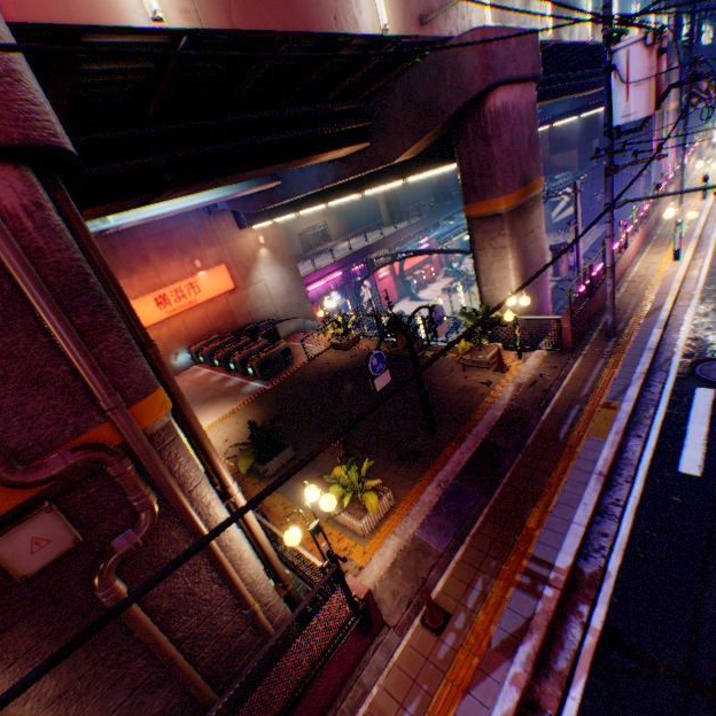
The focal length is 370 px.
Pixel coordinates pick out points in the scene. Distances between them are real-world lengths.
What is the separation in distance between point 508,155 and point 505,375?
6.58 metres

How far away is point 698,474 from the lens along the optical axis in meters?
7.30

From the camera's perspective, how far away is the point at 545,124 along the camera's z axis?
36511mm

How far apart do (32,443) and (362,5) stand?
9480 millimetres

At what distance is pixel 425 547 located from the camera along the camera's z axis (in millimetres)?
7199

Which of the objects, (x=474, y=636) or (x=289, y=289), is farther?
(x=289, y=289)

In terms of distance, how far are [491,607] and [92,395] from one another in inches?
264

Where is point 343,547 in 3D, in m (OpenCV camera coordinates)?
(-0.31, 3.98, 7.68)

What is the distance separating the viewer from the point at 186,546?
5244mm

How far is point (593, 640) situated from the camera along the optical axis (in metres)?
5.48

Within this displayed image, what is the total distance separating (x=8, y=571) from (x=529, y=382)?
11.3m

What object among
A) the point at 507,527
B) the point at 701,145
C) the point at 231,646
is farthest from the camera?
the point at 701,145

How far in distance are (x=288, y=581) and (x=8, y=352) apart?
237 inches

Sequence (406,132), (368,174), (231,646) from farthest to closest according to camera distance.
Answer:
1. (368,174)
2. (406,132)
3. (231,646)

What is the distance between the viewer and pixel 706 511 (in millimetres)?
6644

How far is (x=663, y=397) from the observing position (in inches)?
368

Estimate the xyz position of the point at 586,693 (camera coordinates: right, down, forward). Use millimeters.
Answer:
(3107, 4561, 5008)

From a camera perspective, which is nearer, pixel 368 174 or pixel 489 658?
pixel 489 658

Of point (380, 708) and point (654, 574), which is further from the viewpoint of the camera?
point (654, 574)

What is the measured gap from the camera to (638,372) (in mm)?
10147

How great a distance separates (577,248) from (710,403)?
11.7 meters

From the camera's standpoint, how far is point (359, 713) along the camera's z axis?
5.35 m

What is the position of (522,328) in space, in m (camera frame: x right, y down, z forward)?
(5.86, -1.04, 13.13)
